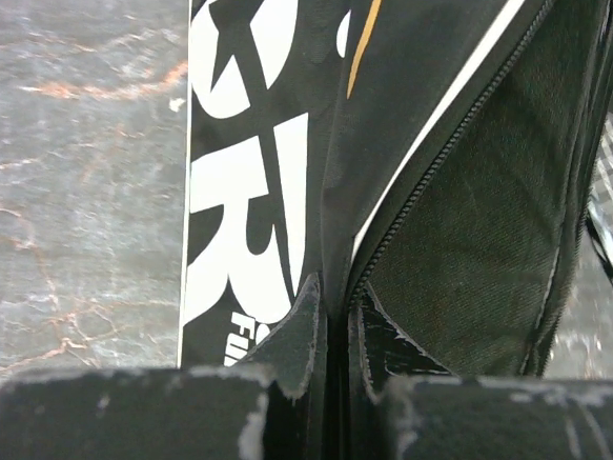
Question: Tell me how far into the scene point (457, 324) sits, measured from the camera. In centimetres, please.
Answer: roughly 24.8 centimetres

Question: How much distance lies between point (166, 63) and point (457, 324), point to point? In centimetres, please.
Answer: roughly 24.8 centimetres

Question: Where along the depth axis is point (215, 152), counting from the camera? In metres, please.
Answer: roughly 0.285 metres

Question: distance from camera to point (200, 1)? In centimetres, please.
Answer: roughly 29.5 centimetres

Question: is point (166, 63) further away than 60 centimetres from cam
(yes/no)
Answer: no

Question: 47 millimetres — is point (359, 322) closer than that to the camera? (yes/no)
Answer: no

